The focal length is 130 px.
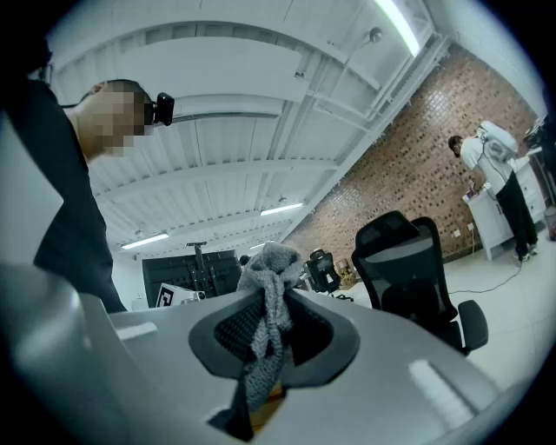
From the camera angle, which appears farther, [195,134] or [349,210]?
[349,210]

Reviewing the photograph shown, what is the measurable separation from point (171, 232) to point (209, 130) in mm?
2713

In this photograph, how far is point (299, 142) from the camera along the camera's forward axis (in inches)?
81.70

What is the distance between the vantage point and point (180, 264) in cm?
128.6

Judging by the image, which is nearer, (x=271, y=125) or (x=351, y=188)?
(x=271, y=125)

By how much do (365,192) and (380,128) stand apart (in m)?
1.293

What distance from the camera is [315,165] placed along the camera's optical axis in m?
2.615

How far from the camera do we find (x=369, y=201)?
238.2 centimetres

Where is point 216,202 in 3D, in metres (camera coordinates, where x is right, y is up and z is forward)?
(-1.356, 0.453, 2.711)

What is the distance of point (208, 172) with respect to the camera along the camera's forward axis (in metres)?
1.792

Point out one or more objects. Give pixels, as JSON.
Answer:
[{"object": "grey knitted cloth", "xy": [273, 307]}]

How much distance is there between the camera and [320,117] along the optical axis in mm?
1708

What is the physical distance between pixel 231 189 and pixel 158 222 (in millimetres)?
1861

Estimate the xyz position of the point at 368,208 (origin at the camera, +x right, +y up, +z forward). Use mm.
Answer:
(1888, 323, 2432)

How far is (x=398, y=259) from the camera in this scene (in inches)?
21.44

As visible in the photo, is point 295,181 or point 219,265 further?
point 295,181

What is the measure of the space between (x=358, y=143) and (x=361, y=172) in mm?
614

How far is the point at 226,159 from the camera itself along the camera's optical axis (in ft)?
6.124
